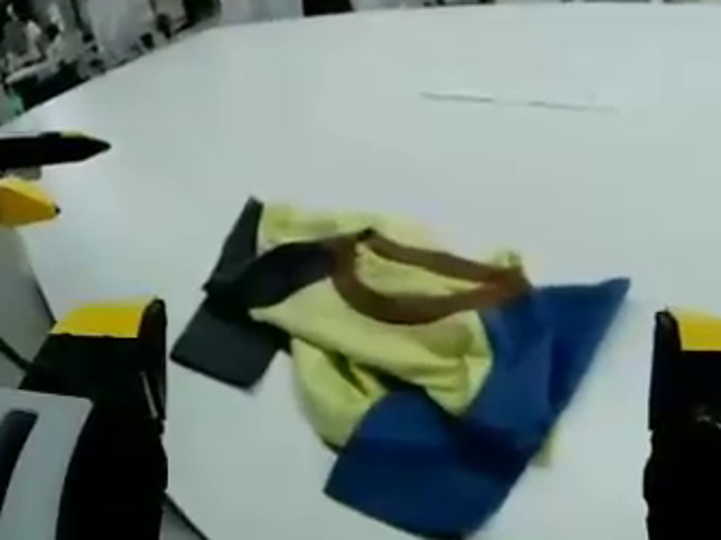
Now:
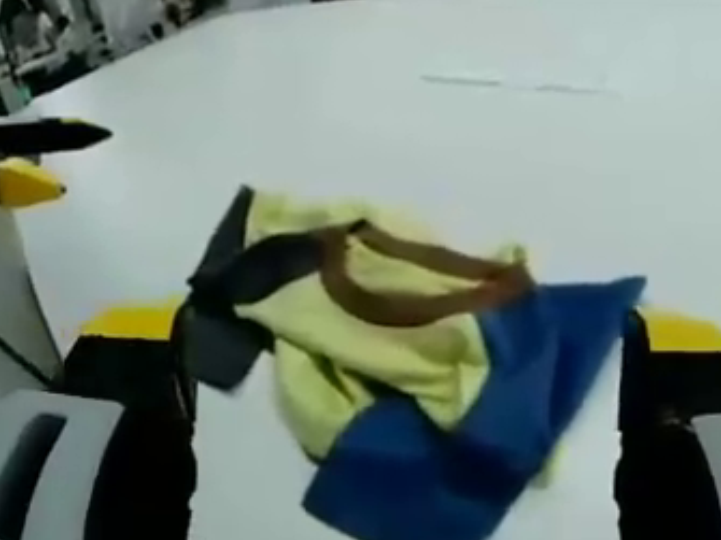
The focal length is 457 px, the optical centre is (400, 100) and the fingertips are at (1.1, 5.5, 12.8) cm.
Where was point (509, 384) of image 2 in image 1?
[510, 373]
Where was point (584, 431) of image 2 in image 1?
[580, 414]
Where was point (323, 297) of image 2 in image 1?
[337, 300]
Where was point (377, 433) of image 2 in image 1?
[392, 422]
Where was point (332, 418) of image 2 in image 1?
[350, 410]
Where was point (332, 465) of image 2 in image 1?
[351, 453]
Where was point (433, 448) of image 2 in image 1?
[444, 434]
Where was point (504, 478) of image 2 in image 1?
[509, 457]
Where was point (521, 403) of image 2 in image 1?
[523, 390]
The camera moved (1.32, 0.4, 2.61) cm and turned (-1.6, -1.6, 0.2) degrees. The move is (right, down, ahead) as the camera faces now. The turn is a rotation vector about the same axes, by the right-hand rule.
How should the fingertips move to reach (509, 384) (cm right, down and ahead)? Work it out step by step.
Same point in image 1: (510, 373)
Lens distortion: noticeable, but triangulation still works here
Corrected for the turn = (510, 373) rotated by (1.6, 1.6, -0.2) degrees = (523, 357)
Shift in y = 357 - 384 = -27 px
Pixels from centre = 357 - 100 = 257 px
Depth = (focal length · move down - pixels from centre · move ahead) / shift = (457 · 0.4 - 257 · 2.61) / (-27) = (182.8 - 670.77) / (-27) = -487.97 / (-27) = 18.1 cm
Right of the camera ≈ 5.1 cm
Down from the camera ≈ 13.4 cm
Offset = (right, down, depth) - fingertips = (5.1, 13.4, 18.1) - (1.1, 5.5, 12.8) = (4.0, 7.9, 5.3) cm
Between the fingers? no
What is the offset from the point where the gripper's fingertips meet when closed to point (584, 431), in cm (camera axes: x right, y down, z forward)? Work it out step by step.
Same point in image 1: (580, 414)
Lens distortion: too large to triangulate
Depth ≈ 16.7 cm
Right of the camera ≈ 9.0 cm
Down from the camera ≈ 16.2 cm
Offset = (right, down, depth) - fingertips = (9.0, 16.2, 16.7) - (1.1, 5.5, 12.8) = (7.9, 10.7, 3.9) cm
Between the fingers? no
